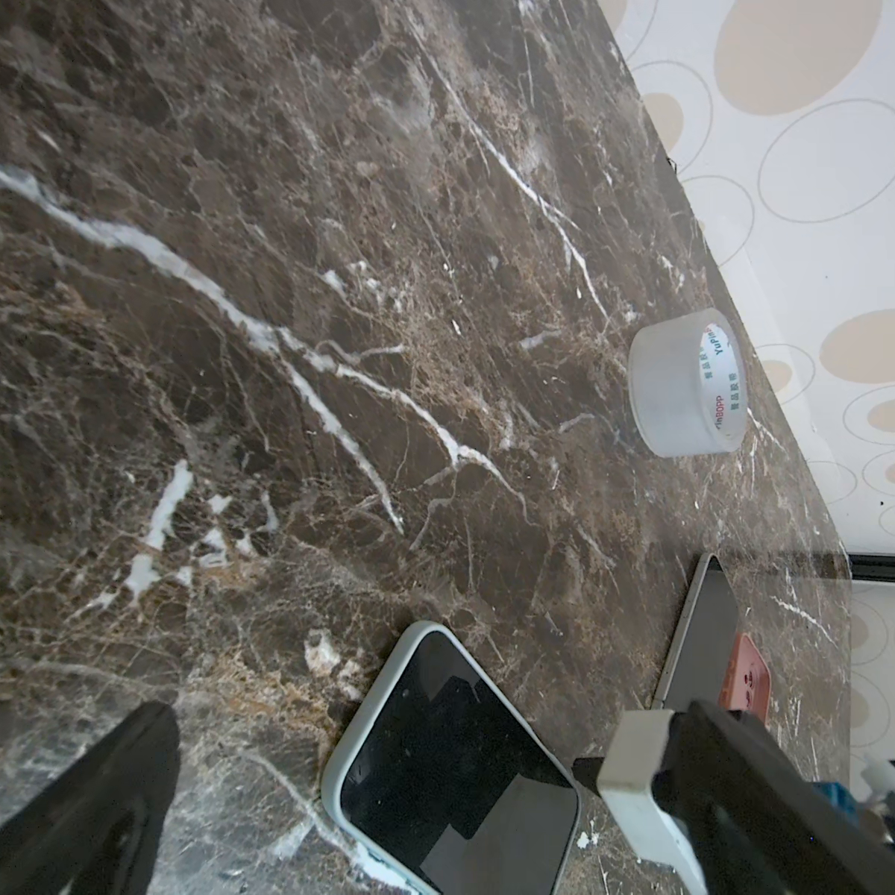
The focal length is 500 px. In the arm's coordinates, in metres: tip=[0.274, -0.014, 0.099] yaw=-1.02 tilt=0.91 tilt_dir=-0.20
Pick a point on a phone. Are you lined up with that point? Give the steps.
Phone: pixel (447, 787)
Going straight down, the gripper lands at: (228, 650)
Offset right in the image ~ 0.089 m
Offset up in the image ~ -0.060 m
Image right, in the arm's axes = (cos(yaw), sin(yaw)) = (cos(-1.02), sin(-1.02)) = (0.523, -0.852)
Image up, in the arm's axes = (-sin(yaw), cos(yaw)) = (0.852, 0.523)
Move = offset right * image right + offset up * image up = 0.089 * (0.523, -0.852) + (-0.060) * (0.852, 0.523) = (-0.005, -0.107) m
New position = tip + move = (0.274, -0.014) + (-0.005, -0.107) = (0.269, -0.121) m
Distance to move = sqrt((-0.005)**2 + (-0.107)**2) = 0.107 m
Lined up (within 0.02 m)? 0.107 >= 0.02, so no
